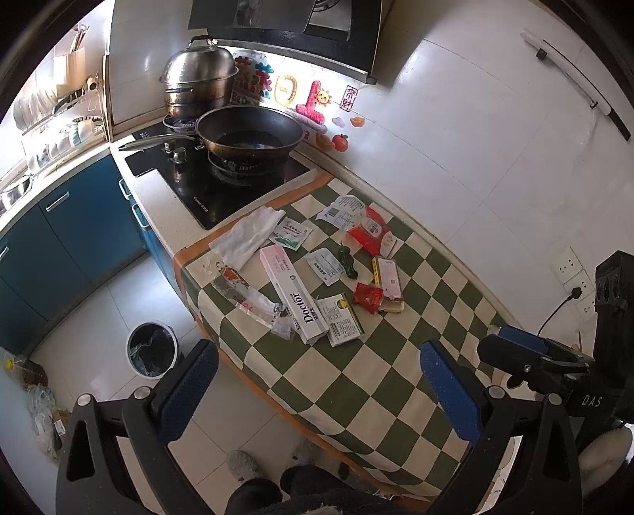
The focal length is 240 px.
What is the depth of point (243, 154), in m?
0.522
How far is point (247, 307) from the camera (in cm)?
44.2
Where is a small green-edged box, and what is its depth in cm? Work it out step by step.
Location: (340, 319)
Edge pixels: (332, 296), (348, 341)
Size in pixels = √((348 - 332)² + (341 - 296)²) = 48 px
Physical size ≈ 9.7 cm
Distance from the camera = focal length × physical size / size in pixels = 240 × 9.7 / 48 = 48.5 cm
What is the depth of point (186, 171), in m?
0.607
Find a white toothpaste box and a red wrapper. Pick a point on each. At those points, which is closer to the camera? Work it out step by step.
White toothpaste box: pixel (293, 292), depth ≈ 45.6 cm
Red wrapper: pixel (367, 296), depth ≈ 52.3 cm
Compare the depths: 45.6 < 52.3
Closer to the camera: white toothpaste box
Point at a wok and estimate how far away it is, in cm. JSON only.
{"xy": [249, 132], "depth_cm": 67.9}
